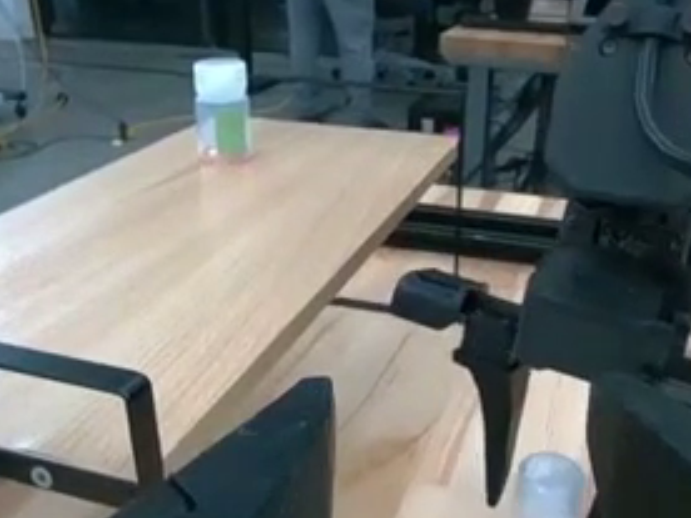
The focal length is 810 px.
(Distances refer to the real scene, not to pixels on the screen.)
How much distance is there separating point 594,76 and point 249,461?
22.6 centimetres

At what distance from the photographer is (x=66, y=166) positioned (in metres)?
3.605

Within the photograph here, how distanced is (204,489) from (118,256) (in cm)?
32.9

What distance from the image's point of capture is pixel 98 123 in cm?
411.1

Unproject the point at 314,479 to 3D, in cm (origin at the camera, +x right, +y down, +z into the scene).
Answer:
(-0.3, 2.4, 8.7)

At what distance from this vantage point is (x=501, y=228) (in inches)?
30.52

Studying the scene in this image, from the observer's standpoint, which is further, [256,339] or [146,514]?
[256,339]

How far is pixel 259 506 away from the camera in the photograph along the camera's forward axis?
0.069m

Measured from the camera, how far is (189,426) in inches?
10.32

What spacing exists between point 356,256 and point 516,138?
8.627ft

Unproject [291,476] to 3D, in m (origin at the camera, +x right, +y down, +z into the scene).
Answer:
(-0.005, 0.021, 0.077)

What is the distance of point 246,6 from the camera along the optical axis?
4.242 m

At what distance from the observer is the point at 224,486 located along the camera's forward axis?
73 millimetres

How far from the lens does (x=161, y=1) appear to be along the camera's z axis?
4.635 m

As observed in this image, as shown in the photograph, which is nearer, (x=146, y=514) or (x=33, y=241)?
(x=146, y=514)

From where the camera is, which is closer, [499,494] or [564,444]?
[499,494]

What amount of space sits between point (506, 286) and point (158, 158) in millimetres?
316

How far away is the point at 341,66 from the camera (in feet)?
11.396

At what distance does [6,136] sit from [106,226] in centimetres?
379.1

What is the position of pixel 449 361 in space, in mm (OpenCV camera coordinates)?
(75, 74, 580)

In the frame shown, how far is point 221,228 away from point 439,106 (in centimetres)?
245.4

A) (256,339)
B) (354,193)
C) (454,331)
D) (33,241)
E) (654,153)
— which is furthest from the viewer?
(454,331)

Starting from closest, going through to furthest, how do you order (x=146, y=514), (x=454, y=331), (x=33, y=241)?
(x=146, y=514) < (x=33, y=241) < (x=454, y=331)
